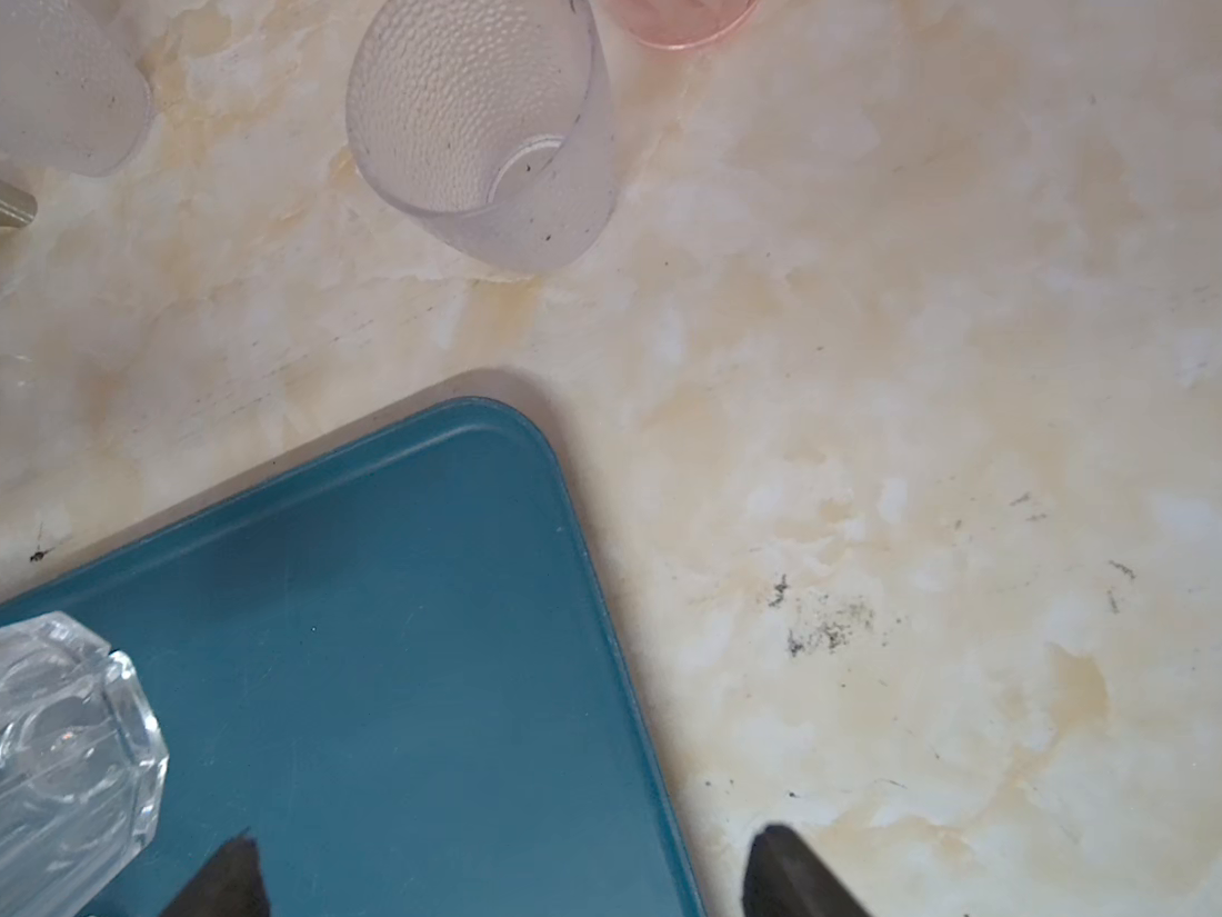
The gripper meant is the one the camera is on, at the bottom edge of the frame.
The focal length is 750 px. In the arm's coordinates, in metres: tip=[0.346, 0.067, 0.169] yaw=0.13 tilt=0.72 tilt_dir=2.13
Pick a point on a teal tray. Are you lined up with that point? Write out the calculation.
Teal tray: pixel (368, 633)
Going straight down, the gripper lands at: (681, 715)
Gap right in the image ~ -0.114 m
Gap up in the image ~ 0.022 m
Image right, in the arm's axes = (cos(yaw), sin(yaw)) = (cos(0.13), sin(0.13)) = (0.992, 0.130)
Image up, in the arm's axes = (-sin(yaw), cos(yaw)) = (-0.130, 0.992)
Move = gap right * image right + gap up * image up = -0.114 * (0.992, 0.130) + 0.022 * (-0.130, 0.992) = (-0.116, 0.007) m
Goal = tip + move = (0.346, 0.067) + (-0.116, 0.007) = (0.230, 0.074) m
Distance to move = sqrt((-0.116)**2 + 0.007**2) = 0.116 m
Lined up (within 0.02 m)? 0.116 >= 0.02, so no
